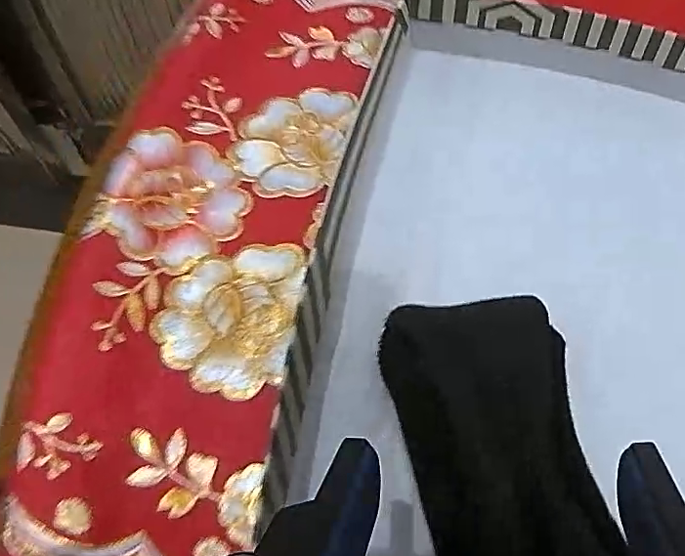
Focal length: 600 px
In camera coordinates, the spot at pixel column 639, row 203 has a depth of 21.0 cm.
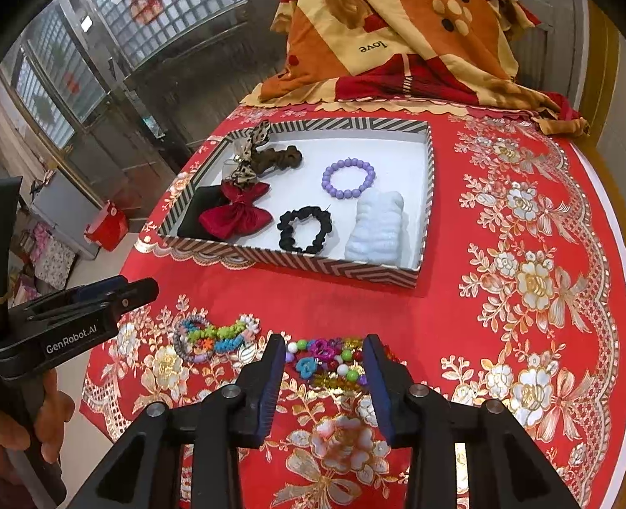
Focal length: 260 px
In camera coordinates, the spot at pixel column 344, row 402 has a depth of 18.0 cm.
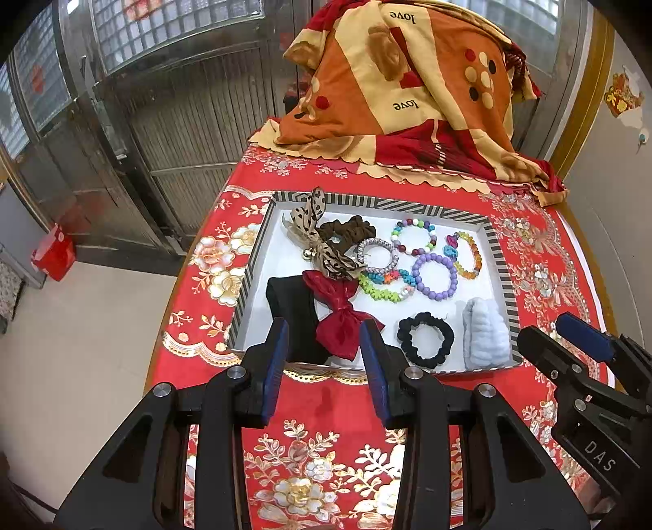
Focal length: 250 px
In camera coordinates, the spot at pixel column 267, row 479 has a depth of 18.3 cm.
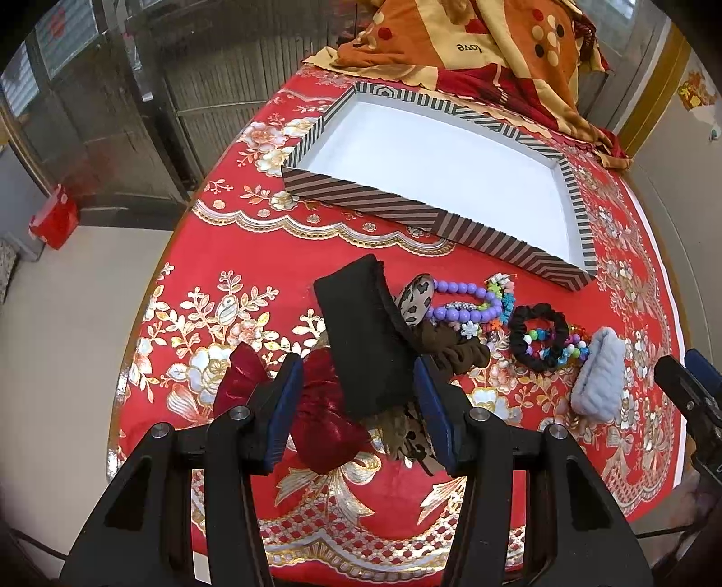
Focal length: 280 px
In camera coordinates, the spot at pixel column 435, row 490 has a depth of 16.0 cm.
